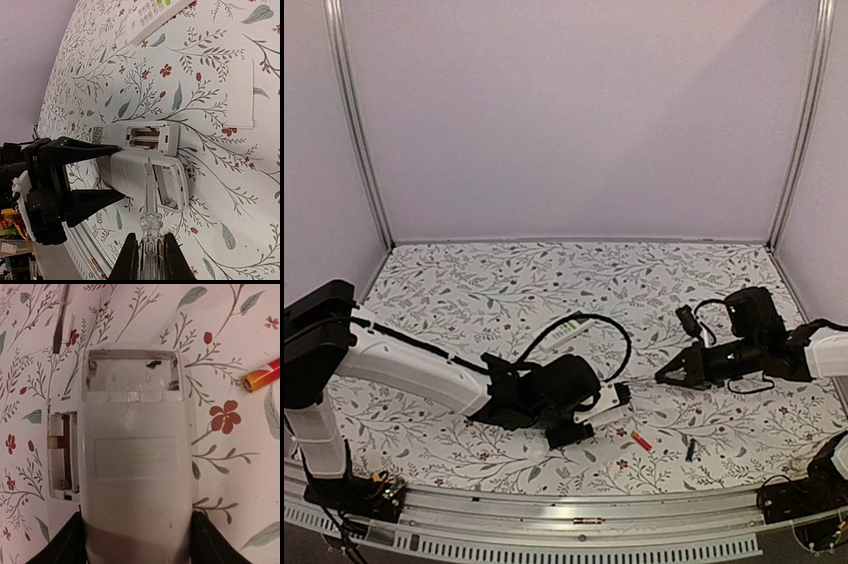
Operator: Which is farther away in this picture, the flat white battery cover at [240, 93] or the surface at [148, 259]?
[1] the flat white battery cover at [240, 93]
[2] the surface at [148, 259]
Robot: 1
Operator: What's the depth to the surface at [237, 35]?
[1] 15 centimeters
[2] 27 centimeters
Robot: 1
Operator: Let me know the depth of the surface at [212, 26].
[1] 9 centimeters
[2] 18 centimeters
[3] 12 centimeters
Robot: 2
Operator: If you stretched a string from the flat white battery cover at [240, 93] straight to the surface at [48, 237], how long would it be?
[1] 11 centimeters
[2] 19 centimeters
Robot: 2
Operator: Determine whether the surface at [270, 83] is positioned at a distance of less than 28 centimeters from the camera.
[1] No
[2] Yes
Robot: 2
Operator: how far away is the surface at [48, 237] from the camera in this shot
[1] 20 centimeters
[2] 13 centimeters
[3] 5 centimeters
[4] 8 centimeters
Robot: 2
Operator: Range to the surface at [74, 102]?
[1] 11 centimeters
[2] 41 centimeters
[3] 17 centimeters
[4] 26 centimeters
Robot: 2
